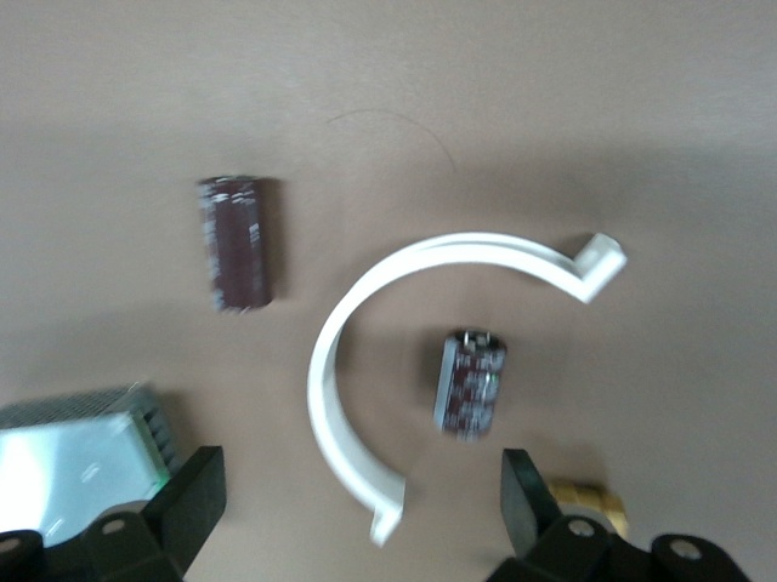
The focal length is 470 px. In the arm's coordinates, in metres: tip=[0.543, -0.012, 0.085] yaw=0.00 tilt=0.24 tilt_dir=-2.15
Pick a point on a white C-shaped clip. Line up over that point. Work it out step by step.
White C-shaped clip: at (324, 386)
Spot straight below the gripper: (395, 364)
Offset right in the image ≈ -0.035 m
Offset up in the image ≈ -0.006 m
Image right, in the arm's axes = (cos(yaw), sin(yaw)) = (cos(0.00), sin(0.00)) = (1.000, 0.000)
Image up, in the arm's axes = (-sin(yaw), cos(yaw)) = (0.000, 1.000)
Move = offset right × image right + offset up × image up = -0.035 × (1.000, 0.000) + (-0.006) × (0.000, 1.000) = (-0.035, -0.006) m
New position = tip + move = (0.543, -0.012) + (-0.035, -0.006) = (0.508, -0.018) m
Length of the move = √((-0.035)² + (-0.006)²) = 0.036 m
Lined up to begin with (within 0.02 m)? 0.036 ≥ 0.02, so no
